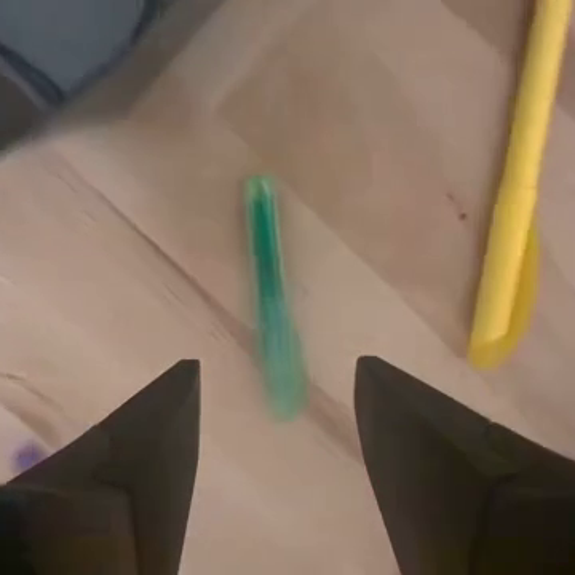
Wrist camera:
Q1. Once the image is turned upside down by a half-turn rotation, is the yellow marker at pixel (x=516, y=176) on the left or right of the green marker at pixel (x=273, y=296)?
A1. Left.

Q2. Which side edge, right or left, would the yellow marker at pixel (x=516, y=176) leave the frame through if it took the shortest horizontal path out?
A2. Right.

